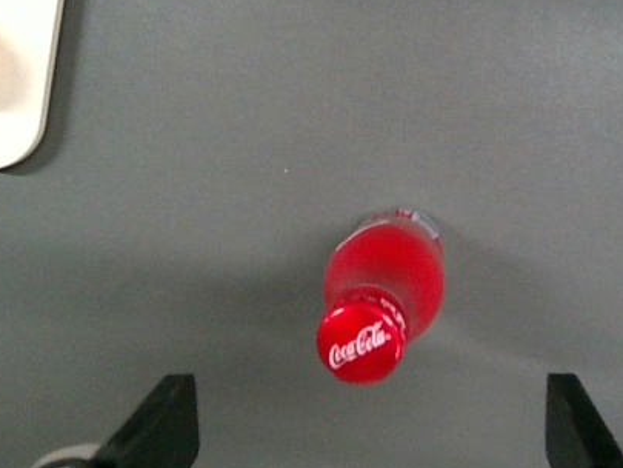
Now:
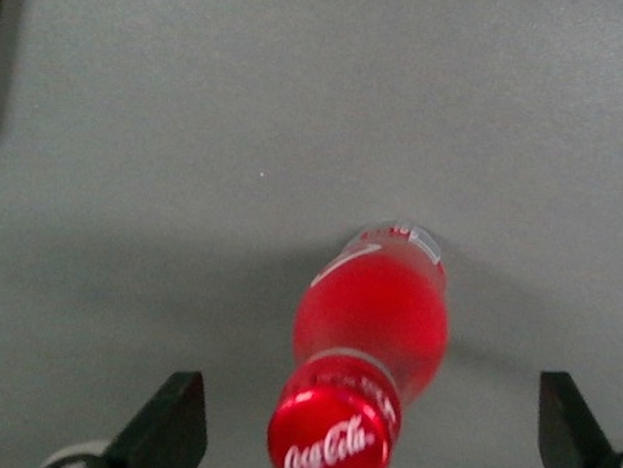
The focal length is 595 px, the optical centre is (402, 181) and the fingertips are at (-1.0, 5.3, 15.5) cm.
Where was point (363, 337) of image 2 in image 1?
[380, 279]
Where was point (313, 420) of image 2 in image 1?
[348, 326]
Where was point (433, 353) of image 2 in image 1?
[431, 303]
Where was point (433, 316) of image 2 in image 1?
[432, 272]
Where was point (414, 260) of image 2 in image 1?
[417, 233]
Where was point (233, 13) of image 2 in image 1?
[257, 35]
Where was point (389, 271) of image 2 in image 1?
[397, 238]
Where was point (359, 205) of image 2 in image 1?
[368, 195]
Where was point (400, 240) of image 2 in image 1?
[404, 219]
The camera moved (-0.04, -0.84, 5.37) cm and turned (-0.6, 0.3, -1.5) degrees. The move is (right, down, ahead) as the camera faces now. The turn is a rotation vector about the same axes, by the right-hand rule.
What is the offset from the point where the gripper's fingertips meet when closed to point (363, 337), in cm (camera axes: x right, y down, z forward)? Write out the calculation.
Same point in image 1: (380, 279)
Lens distortion: small
Without the rotation = (380, 279) rotated by (0.6, -0.3, 1.5) degrees = (374, 272)
Disparity in y = 272 - 337 = -65 px
Pixels from centre = 272 - 181 = 91 px
Depth = (focal length * move down - pixels from centre * move ahead) / disparity = (595 * (-0.84) - 91 * 5.37) / (-65) = (-499.8 - 488.67) / (-65) = -988.47 / (-65) = 15.2 cm
Right of the camera = (x - centre x) * depth / focal length = (363 - 402) * 15.2 / 595 = -1.0 cm
Down from the camera = (y - centre y) * depth / focal length = (337 - 181) * 15.2 / 595 = 4.0 cm
Offset = (right, down, depth) - fingertips = (-1.0, 4.0, 15.2) - (-1.0, 5.3, 15.5) = (0.0, -1.3, -0.3) cm
Between the fingers? maybe
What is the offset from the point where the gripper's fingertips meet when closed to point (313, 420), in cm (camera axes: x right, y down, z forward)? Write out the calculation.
Same point in image 1: (348, 326)
Lens distortion: small
Without the rotation = (348, 326) rotated by (0.6, -0.3, 1.5) degrees = (341, 318)
Disparity in y = 318 - 420 = -102 px
Pixels from centre = 318 - 181 = 137 px
Depth = (focal length * move down - pixels from centre * move ahead) / disparity = (595 * (-0.84) - 137 * 5.37) / (-102) = (-499.8 - 735.69) / (-102) = -1235.49 / (-102) = 12.1 cm
Right of the camera = (x - centre x) * depth / focal length = (313 - 402) * 12.1 / 595 = -1.8 cm
Down from the camera = (y - centre y) * depth / focal length = (420 - 181) * 12.1 / 595 = 4.9 cm
Offset = (right, down, depth) - fingertips = (-1.8, 4.9, 12.1) - (-1.0, 5.3, 15.5) = (-0.8, -0.4, -3.4) cm
Between the fingers? maybe
